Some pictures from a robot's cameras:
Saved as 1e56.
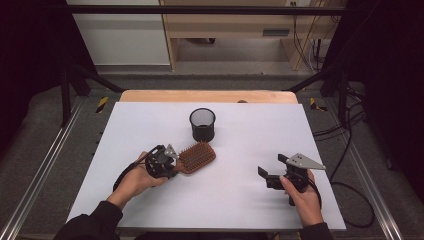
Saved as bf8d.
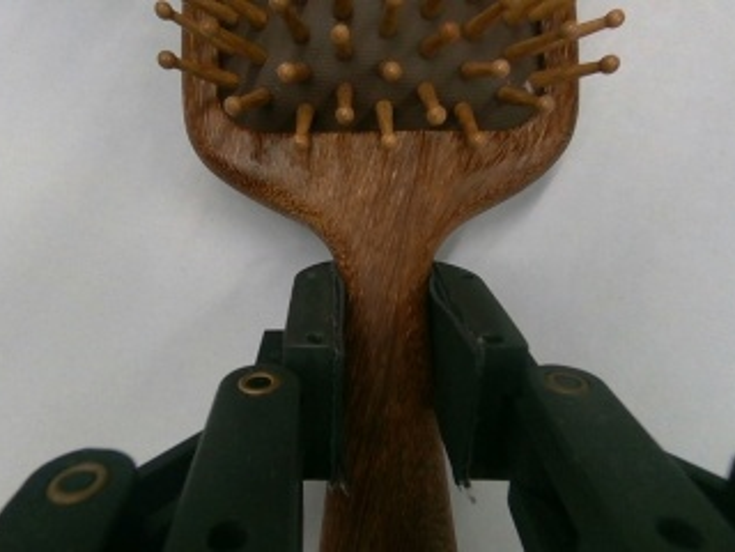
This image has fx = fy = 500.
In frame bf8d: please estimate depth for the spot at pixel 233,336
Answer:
0.115 m
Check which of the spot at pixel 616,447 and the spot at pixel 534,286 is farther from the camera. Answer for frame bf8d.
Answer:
the spot at pixel 534,286
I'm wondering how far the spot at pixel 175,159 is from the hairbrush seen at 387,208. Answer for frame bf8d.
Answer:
0.061 m
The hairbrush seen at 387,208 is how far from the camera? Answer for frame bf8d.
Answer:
0.092 m
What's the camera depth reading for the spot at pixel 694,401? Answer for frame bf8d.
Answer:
0.114 m
